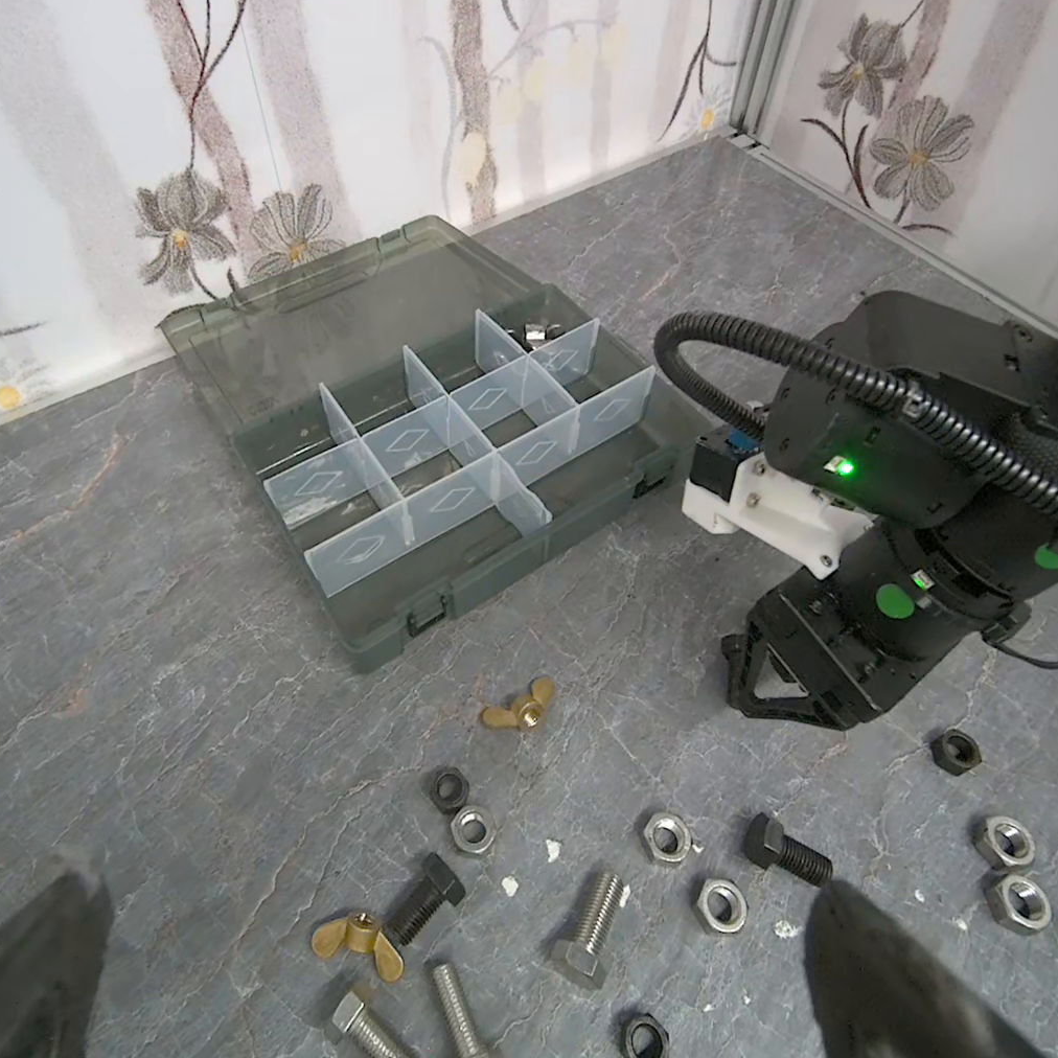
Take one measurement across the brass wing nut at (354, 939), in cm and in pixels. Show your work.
Real size: about 4.5 cm
Edges: (319, 926), (401, 956)
Size in the image = sqrt((401 - 319)^2 + (956 - 926)^2) = 87 px
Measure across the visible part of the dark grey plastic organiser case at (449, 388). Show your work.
Real size: about 29.9 cm
Edges: (263, 496), (583, 312)
Size in the image = sqrt((583 - 263)^2 + (496 - 312)^2) = 369 px
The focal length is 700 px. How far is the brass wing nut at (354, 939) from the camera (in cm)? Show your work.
Depth = focal length * real size / size in the image = 700 * 4.5 / 87 = 36.2 cm
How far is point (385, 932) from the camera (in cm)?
36.5
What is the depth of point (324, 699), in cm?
44.3
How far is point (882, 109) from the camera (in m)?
0.759
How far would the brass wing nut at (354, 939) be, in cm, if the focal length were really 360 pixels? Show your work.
Depth = focal length * real size / size in the image = 360 * 4.5 / 87 = 18.6 cm
